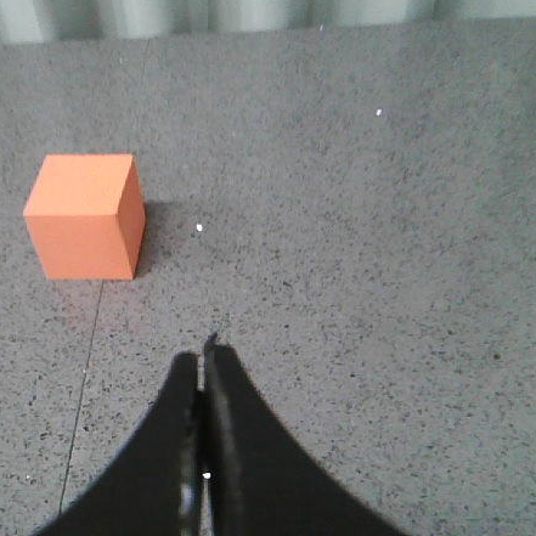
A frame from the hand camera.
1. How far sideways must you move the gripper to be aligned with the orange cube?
Roughly 7.3 cm left.
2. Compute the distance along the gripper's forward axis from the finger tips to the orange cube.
Approximately 24.9 cm.
